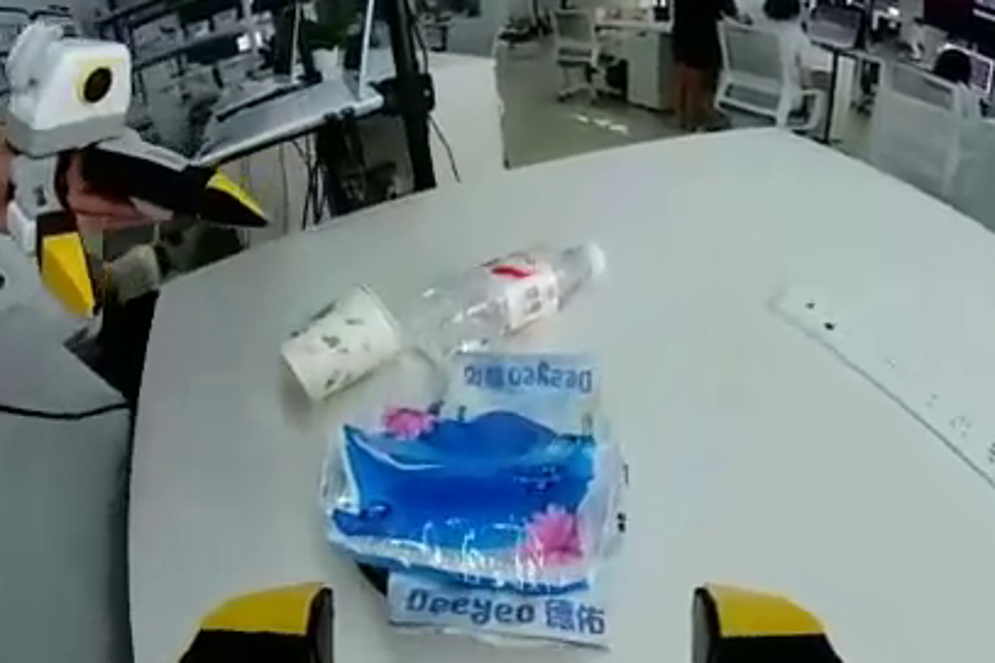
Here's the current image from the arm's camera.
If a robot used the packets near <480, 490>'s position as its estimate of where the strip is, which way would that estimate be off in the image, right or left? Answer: left
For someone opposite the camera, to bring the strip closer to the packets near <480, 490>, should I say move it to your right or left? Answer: right
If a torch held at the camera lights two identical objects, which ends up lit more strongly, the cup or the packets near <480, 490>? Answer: the packets
